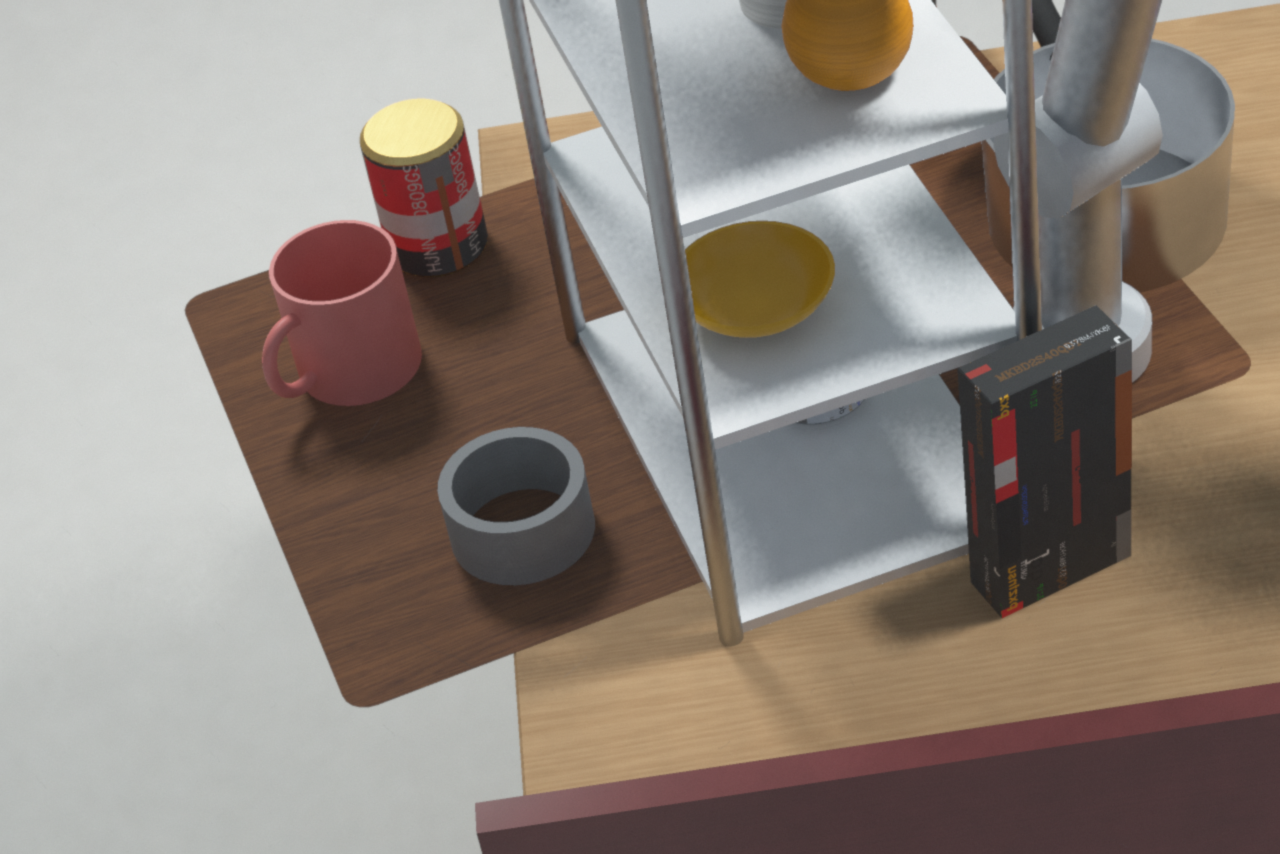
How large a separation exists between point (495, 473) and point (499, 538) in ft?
0.277

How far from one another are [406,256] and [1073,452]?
0.563 metres

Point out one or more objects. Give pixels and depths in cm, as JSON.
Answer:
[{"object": "bowl", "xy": [757, 277], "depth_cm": 158.2}]

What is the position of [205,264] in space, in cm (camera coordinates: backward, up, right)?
(-291.9, 18.0, -48.2)

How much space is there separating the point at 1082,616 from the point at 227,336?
0.654m

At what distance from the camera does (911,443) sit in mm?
1694

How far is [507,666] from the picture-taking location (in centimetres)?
243.6

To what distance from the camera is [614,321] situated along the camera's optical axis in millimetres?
1816

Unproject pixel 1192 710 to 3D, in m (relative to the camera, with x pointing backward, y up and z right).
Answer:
(-1.356, -0.146, 0.285)

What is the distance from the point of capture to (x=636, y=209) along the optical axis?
5.413 ft

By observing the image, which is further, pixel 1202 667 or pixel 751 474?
pixel 751 474

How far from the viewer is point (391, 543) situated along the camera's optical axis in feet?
5.585

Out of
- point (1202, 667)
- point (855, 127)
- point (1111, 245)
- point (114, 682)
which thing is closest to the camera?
point (855, 127)

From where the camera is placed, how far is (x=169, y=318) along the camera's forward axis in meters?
2.860

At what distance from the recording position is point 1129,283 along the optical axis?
5.823ft

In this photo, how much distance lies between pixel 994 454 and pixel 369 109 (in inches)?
67.78

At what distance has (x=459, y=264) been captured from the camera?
1882 mm

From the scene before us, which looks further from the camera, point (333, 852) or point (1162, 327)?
point (333, 852)
